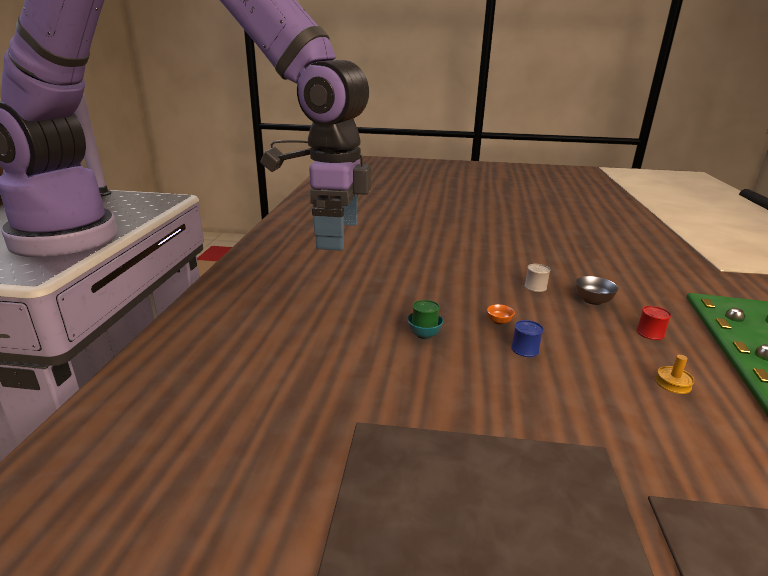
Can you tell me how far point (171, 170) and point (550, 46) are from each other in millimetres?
2660

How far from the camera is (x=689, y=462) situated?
693mm

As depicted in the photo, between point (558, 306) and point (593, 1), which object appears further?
point (593, 1)

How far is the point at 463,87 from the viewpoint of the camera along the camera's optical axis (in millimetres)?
3100

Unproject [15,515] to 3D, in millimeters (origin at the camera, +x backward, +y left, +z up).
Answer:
(-595, 441, -272)

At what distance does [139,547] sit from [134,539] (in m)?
0.014

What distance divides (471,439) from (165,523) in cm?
40.9

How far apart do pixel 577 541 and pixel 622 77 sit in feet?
10.159

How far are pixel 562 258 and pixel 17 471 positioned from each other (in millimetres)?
1232

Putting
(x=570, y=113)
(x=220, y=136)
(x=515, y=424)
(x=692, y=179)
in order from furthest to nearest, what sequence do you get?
(x=220, y=136) > (x=570, y=113) > (x=692, y=179) > (x=515, y=424)

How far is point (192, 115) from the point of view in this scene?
3.387 meters

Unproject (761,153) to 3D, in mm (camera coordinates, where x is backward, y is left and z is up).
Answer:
(-3056, -2321, 827)

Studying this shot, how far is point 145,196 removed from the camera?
1268mm

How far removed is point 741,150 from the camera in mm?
3063

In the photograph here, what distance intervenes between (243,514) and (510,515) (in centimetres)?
32.3

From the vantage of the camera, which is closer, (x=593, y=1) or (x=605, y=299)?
(x=605, y=299)

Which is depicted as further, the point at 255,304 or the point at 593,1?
the point at 593,1

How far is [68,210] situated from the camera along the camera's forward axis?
0.914 meters

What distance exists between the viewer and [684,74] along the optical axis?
2922 millimetres

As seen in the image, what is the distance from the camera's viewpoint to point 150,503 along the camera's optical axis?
0.614 meters

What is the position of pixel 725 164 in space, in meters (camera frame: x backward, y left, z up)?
(-3.109, -2.135, 0.772)

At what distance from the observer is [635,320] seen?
1050mm

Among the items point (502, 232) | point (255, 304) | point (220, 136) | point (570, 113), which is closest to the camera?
point (255, 304)
